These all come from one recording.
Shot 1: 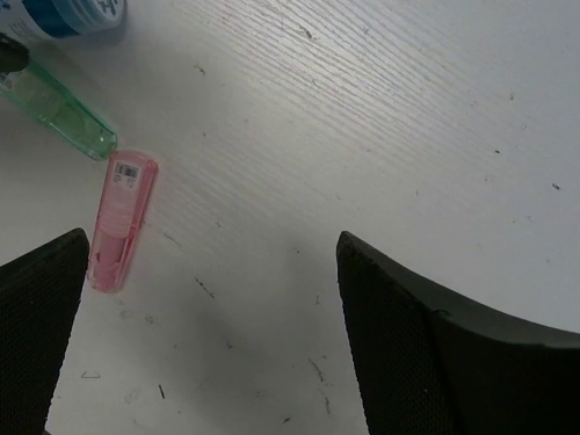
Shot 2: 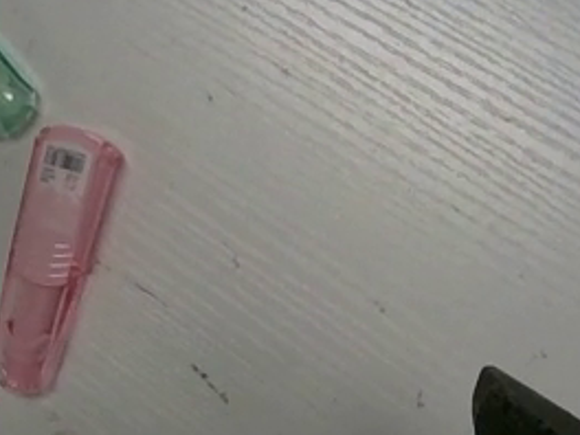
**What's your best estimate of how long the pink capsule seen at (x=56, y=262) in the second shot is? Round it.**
9 centimetres

